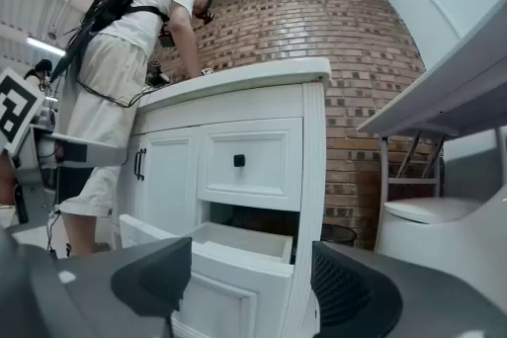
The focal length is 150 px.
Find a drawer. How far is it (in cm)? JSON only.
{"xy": [251, 163], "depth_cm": 36.7}
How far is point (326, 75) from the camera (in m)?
0.281
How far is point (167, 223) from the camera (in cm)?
46.4
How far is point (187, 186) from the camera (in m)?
0.434
